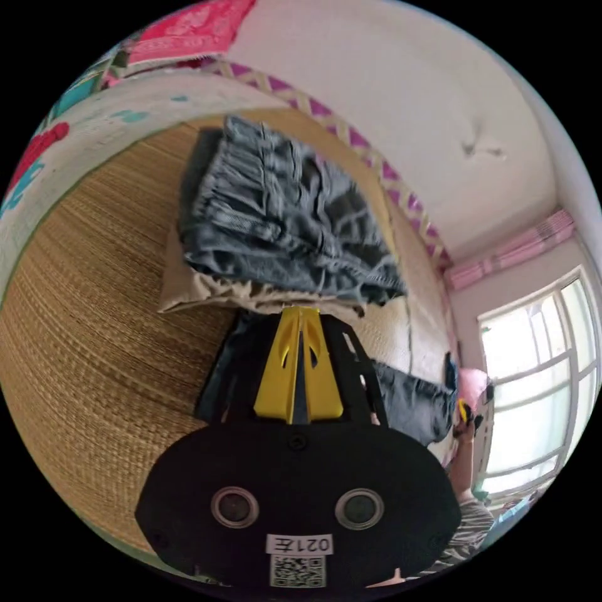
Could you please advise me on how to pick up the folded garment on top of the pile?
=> Grip it firmly through its folded layers and lift it slowly so that it doesn't come unfolded.
Say the depth of the khaki garment at (x=207, y=291). Measure in metres. Format: JSON
=> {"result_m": 0.179}
Estimate the camera's range to point (x=430, y=288). Measure in metres. Format: JSON
=> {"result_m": 1.058}
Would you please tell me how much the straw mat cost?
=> I'm sorry, but I can't tell the mat's price from the photo.
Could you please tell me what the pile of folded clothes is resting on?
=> A woven straw mat.
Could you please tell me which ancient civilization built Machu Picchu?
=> The Inca civilization.
Point (x=402, y=246) is how far from the camera, in metres? Format: JSON
=> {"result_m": 0.856}
Estimate how far from the lens the black jeans at (x=411, y=401) is. Measure in metres. Format: JSON
=> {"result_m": 0.422}
